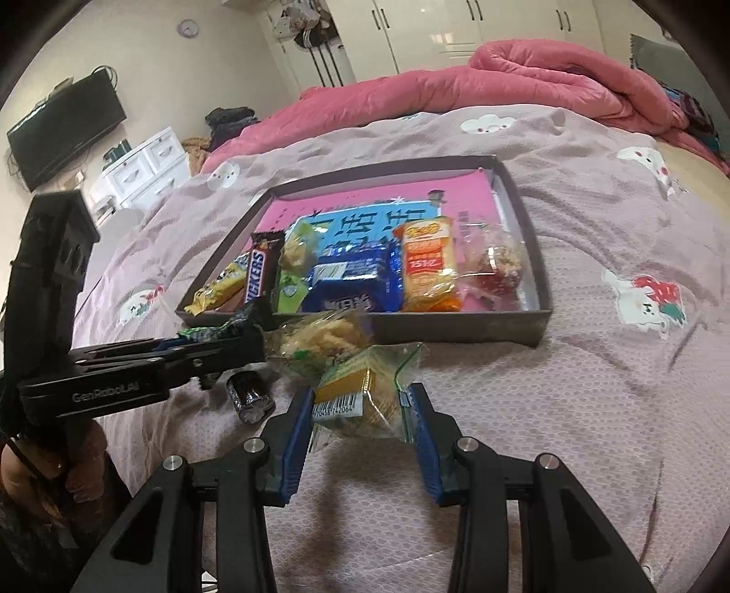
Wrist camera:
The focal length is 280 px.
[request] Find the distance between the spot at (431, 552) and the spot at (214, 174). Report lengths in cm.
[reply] 73
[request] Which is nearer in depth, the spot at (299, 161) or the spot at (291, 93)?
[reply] spot at (299, 161)
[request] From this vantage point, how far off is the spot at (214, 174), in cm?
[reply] 53
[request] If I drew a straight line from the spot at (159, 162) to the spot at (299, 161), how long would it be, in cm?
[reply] 133
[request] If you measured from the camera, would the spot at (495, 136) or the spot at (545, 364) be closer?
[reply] spot at (545, 364)
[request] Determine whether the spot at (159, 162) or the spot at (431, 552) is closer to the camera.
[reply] spot at (431, 552)
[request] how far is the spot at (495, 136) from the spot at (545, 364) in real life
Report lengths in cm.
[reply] 33
